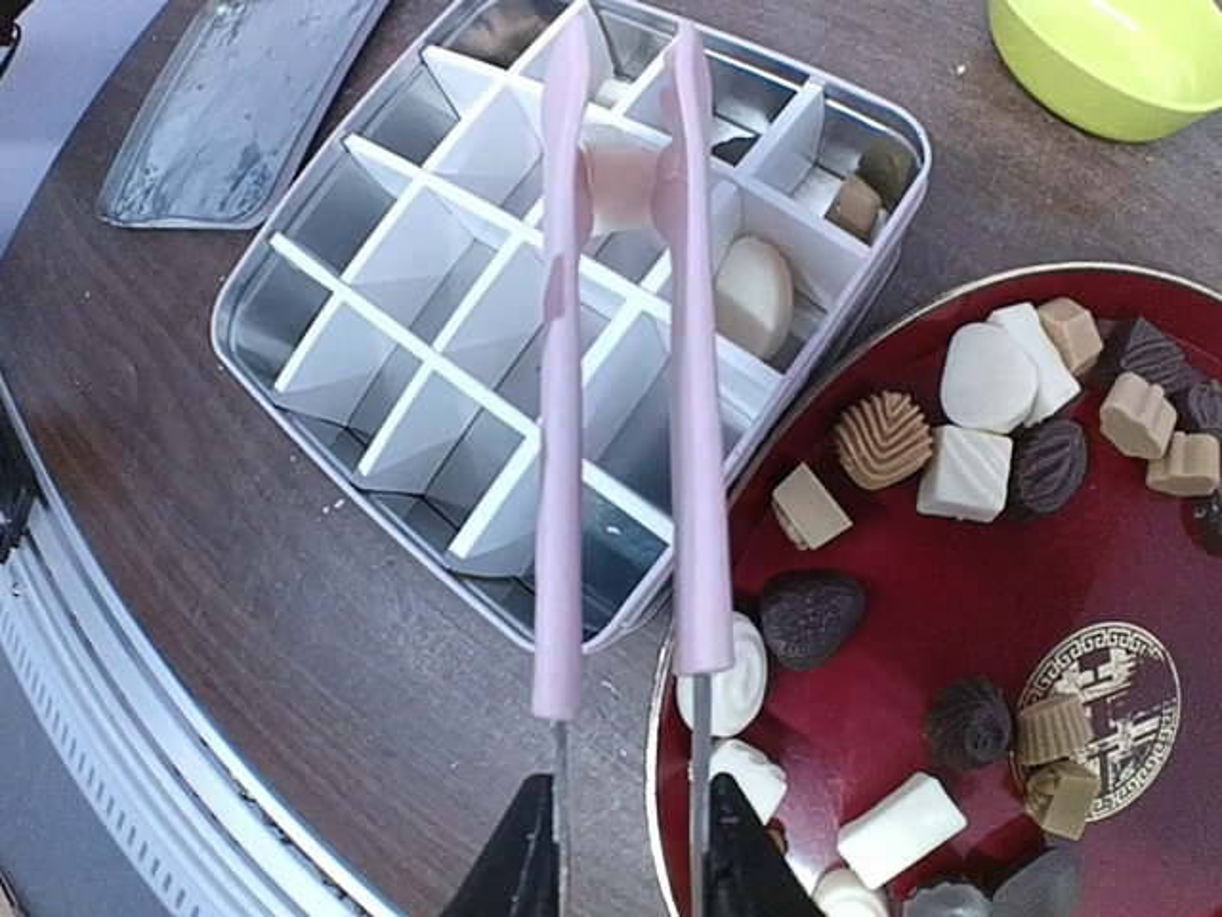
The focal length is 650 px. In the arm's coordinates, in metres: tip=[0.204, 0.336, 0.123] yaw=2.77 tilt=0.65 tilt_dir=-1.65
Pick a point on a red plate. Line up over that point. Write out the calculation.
Red plate: pixel (969, 600)
Spot straight below the gripper: (698, 704)
Offset right in the image ≈ 0.086 m
Offset up in the image ≈ 0.024 m
Image right, in the arm's axes = (cos(yaw), sin(yaw)) = (cos(2.77), sin(2.77)) = (-0.932, 0.363)
Image up, in the arm's axes = (-sin(yaw), cos(yaw)) = (-0.363, -0.932)
Move = offset right * image right + offset up * image up = 0.086 * (-0.932, 0.363) + 0.024 * (-0.363, -0.932) = (-0.089, 0.009) m
Goal = tip + move = (0.204, 0.336) + (-0.089, 0.009) = (0.115, 0.345) m
Distance to move = sqrt((-0.089)^2 + 0.009^2) = 0.089 m
Already lined up (within 0.02 m)? 0.089 >= 0.02, so no
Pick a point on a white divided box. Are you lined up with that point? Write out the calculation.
White divided box: pixel (379, 314)
Spot straight below the gripper: (698, 704)
Offset right in the image ≈ -0.088 m
Offset up in the image ≈ 0.115 m
Image right, in the arm's axes = (cos(yaw), sin(yaw)) = (cos(2.77), sin(2.77)) = (-0.932, 0.363)
Image up, in the arm's axes = (-sin(yaw), cos(yaw)) = (-0.363, -0.932)
Move = offset right * image right + offset up * image up = -0.088 * (-0.932, 0.363) + 0.115 * (-0.363, -0.932) = (0.040, -0.139) m
Goal = tip + move = (0.204, 0.336) + (0.040, -0.139) = (0.244, 0.197) m
Distance to move = sqrt(0.040^2 + (-0.139)^2) = 0.145 m
Lined up (within 0.02 m)? 0.145 >= 0.02, so no
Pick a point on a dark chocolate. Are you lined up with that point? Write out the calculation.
Dark chocolate: pixel (1051, 449)
Spot straight below the gripper: (698, 704)
Offset right in the image ≈ 0.112 m
Offset up in the image ≈ 0.067 m
Image right, in the arm's axes = (cos(yaw), sin(yaw)) = (cos(2.77), sin(2.77)) = (-0.932, 0.363)
Image up, in the arm's axes = (-sin(yaw), cos(yaw)) = (-0.363, -0.932)
Move = offset right * image right + offset up * image up = 0.112 * (-0.932, 0.363) + 0.067 * (-0.363, -0.932) = (-0.129, -0.022) m
Goal = tip + move = (0.204, 0.336) + (-0.129, -0.022) = (0.075, 0.314) m
Distance to move = sqrt((-0.129)^2 + (-0.022)^2) = 0.131 m
Lined up (within 0.02 m)? 0.131 >= 0.02, so no
